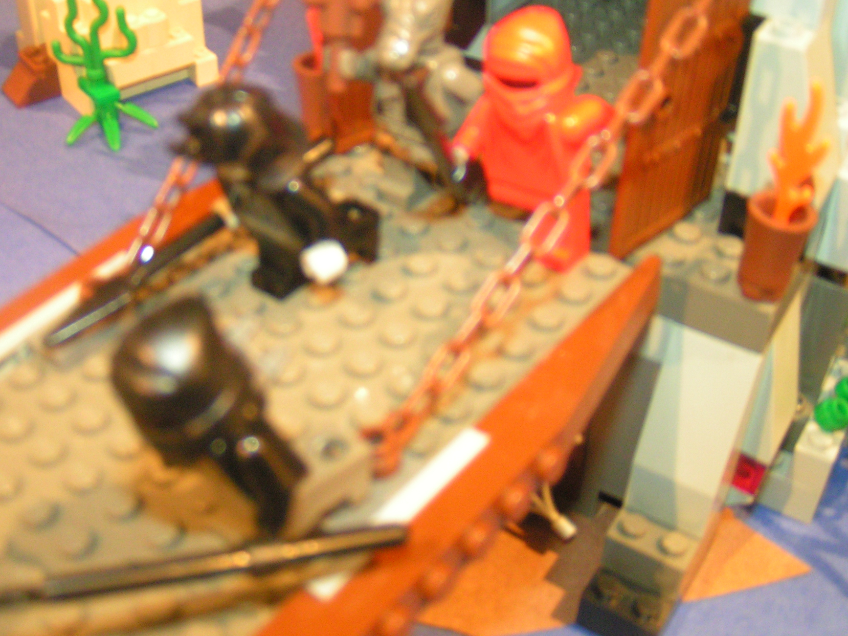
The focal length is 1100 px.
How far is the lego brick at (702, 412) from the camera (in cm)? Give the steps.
Edge pixels: (709, 335), (656, 522)
Actual size: about 3.6 cm
Size in the image = sqrt((709 - 656)^2 + (522 - 335)^2) = 194 px
Depth = focal length * actual size / size in the image = 1100 * 3.6 / 194 = 20.4 cm
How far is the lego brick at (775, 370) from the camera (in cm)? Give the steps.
Edge pixels: (803, 287), (757, 462)
Actual size: about 3.4 cm
Size in the image = sqrt((803 - 757)^2 + (462 - 287)^2) = 181 px
Depth = focal length * actual size / size in the image = 1100 * 3.4 / 181 = 20.7 cm
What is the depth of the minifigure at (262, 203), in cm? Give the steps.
Edge pixels: (195, 101), (304, 283)
Actual size: about 3.2 cm
Size in the image = sqrt((304 - 195)^2 + (283 - 101)^2) = 212 px
Depth = focal length * actual size / size in the image = 1100 * 3.2 / 212 = 16.6 cm
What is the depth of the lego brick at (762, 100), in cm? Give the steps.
Edge pixels: (779, 18), (747, 196)
Actual size: about 3.2 cm
Size in the image = sqrt((779 - 747)^2 + (196 - 18)^2) = 181 px
Depth = focal length * actual size / size in the image = 1100 * 3.2 / 181 = 19.4 cm
